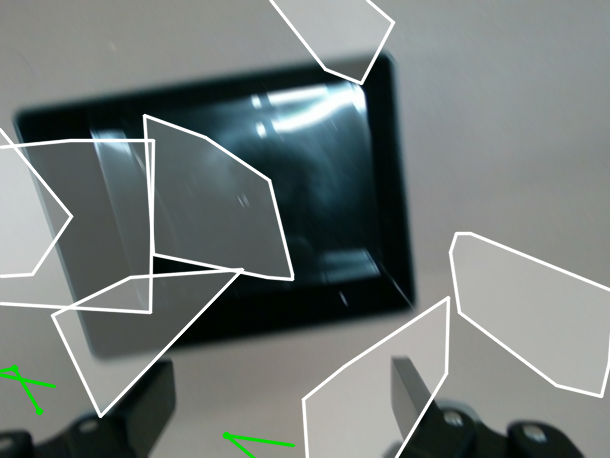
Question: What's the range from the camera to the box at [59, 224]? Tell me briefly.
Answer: From where the picture was taken, the box at [59, 224] is about 0.350 m away.

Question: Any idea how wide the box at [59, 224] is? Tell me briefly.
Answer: The true width of the box at [59, 224] is 0.336 m.

